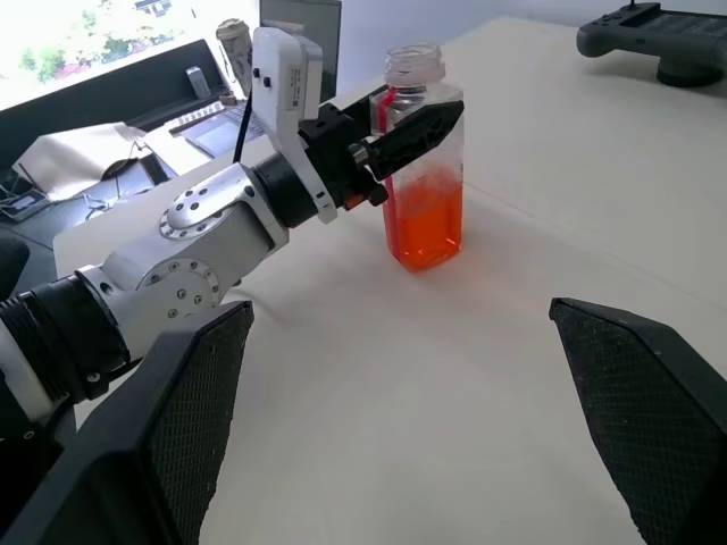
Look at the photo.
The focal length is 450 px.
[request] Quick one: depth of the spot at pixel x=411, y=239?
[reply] Approximately 34.8 centimetres
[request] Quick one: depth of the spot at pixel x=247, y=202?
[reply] Approximately 27.7 centimetres
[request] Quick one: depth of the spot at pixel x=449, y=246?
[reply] Approximately 36.7 centimetres
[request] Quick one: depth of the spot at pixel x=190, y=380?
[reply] Approximately 6.9 centimetres
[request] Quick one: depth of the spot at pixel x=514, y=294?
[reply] Approximately 32.8 centimetres
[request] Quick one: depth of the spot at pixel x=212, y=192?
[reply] Approximately 28.3 centimetres
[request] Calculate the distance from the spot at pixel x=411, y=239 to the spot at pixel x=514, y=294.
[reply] Approximately 8.6 centimetres
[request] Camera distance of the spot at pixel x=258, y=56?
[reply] Approximately 25.7 centimetres
